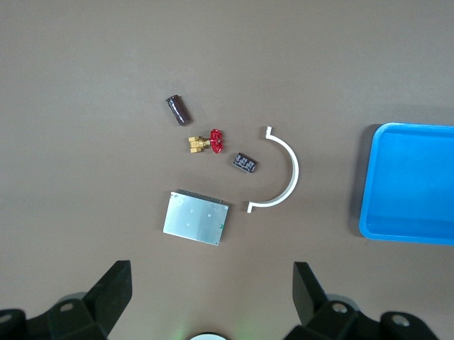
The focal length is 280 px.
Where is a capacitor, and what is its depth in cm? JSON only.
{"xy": [175, 103], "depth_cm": 58.5}
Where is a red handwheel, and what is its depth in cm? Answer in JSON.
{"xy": [216, 141], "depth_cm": 57.5}
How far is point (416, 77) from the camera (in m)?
0.583
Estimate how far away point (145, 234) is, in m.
0.661
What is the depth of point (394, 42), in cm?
57.2
